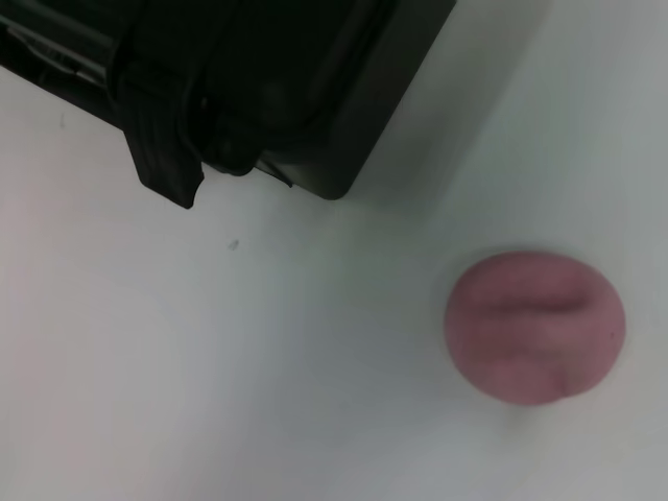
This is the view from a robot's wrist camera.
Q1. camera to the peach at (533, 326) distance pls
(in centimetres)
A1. 26.2

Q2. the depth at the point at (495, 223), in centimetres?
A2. 29.0

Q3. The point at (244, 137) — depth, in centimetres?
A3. 20.8

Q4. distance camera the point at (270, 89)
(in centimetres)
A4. 19.2

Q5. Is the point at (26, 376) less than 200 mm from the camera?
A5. no

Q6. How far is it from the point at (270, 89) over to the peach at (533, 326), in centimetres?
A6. 14.6

